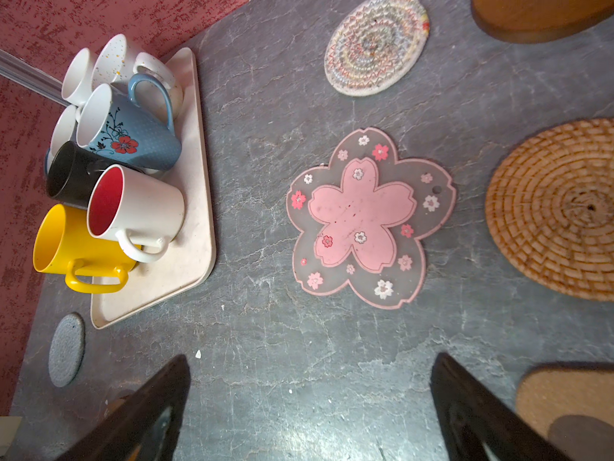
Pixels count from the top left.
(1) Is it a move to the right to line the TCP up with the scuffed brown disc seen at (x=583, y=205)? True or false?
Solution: True
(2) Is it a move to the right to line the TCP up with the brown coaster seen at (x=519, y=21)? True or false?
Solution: True
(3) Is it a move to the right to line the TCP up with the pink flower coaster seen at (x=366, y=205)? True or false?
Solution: True
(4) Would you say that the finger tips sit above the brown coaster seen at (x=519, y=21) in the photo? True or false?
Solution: False
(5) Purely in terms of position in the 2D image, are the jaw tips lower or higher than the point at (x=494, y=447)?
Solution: Higher
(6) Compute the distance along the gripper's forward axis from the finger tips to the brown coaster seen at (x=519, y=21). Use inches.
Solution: 6.8in
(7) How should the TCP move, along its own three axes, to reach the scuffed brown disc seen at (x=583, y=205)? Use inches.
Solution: Right 6.9in, up 1.0in and forward 3.3in
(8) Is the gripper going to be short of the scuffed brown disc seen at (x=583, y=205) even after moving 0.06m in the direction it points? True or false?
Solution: True
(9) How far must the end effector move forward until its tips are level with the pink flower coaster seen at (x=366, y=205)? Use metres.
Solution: 0.151m
